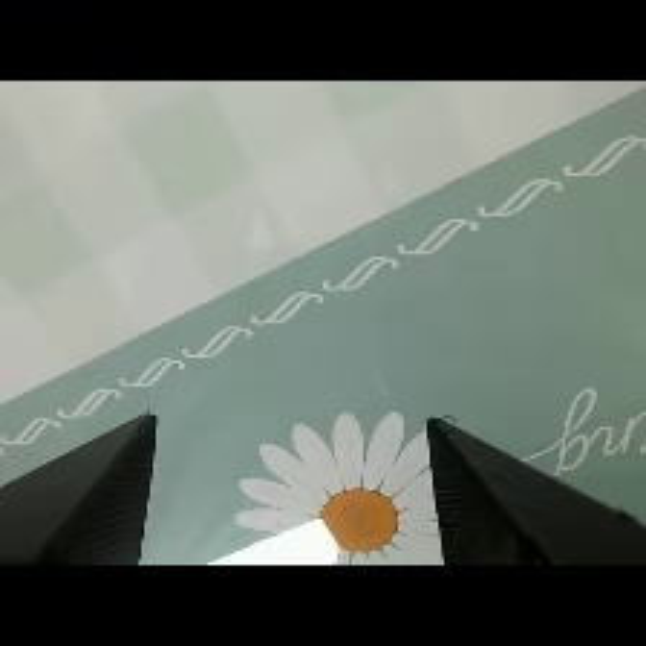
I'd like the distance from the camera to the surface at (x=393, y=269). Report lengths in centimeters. 28.9
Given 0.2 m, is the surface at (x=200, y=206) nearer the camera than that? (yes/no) no
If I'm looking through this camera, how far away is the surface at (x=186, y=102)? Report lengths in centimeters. 27.0
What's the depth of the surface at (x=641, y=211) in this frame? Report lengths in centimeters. 27.3
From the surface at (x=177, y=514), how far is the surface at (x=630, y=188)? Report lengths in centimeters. 25.0
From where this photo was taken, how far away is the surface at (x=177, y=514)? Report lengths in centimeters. 34.3
